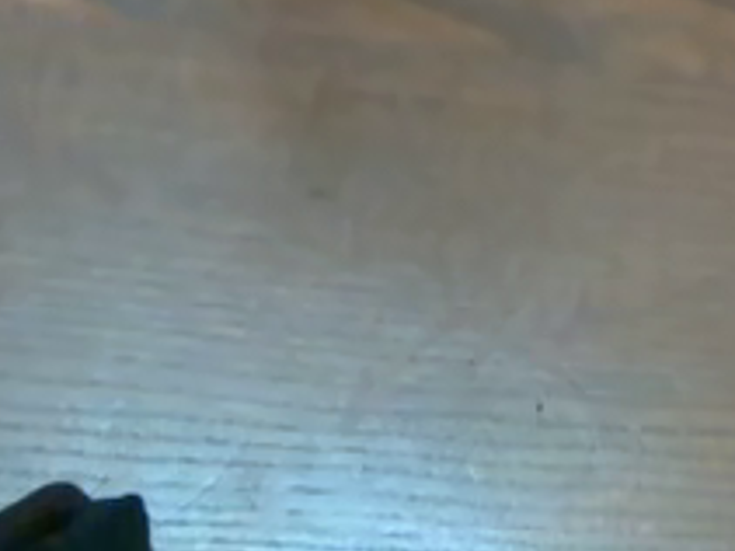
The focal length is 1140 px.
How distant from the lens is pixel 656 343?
0.835 feet

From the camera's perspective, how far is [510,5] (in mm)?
245

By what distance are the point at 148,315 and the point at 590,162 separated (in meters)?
0.099

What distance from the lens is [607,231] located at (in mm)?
251

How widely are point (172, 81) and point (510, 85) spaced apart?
7.1cm

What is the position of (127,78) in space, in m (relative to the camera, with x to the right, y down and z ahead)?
(-0.048, -0.041, 0.245)

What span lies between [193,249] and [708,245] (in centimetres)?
11.3

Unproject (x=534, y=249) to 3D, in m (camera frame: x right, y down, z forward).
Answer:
(0.038, -0.006, 0.251)

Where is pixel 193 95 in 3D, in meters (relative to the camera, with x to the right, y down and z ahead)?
(-0.035, -0.038, 0.246)

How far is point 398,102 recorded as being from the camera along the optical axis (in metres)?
0.247

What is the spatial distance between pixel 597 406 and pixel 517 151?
0.060 meters

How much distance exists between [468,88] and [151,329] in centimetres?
8.3

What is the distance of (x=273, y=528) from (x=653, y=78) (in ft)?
0.421

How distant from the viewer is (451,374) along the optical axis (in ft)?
0.834

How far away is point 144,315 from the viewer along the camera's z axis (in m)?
0.251

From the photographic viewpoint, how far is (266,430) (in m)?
0.254

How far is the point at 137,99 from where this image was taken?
9.67 inches

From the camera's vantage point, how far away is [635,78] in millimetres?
247
